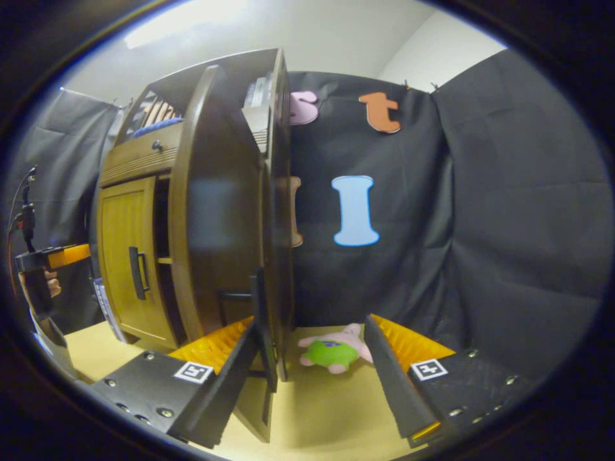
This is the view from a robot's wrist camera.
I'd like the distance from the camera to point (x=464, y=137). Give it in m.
The camera is 0.64 m from point (x=464, y=137).
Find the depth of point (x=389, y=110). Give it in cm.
Estimated at 80 cm.
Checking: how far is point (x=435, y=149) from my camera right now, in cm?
Depth: 76 cm.
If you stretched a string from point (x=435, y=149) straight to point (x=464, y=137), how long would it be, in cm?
About 18 cm apart.
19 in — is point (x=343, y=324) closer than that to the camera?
nope
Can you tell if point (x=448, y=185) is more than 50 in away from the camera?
nope
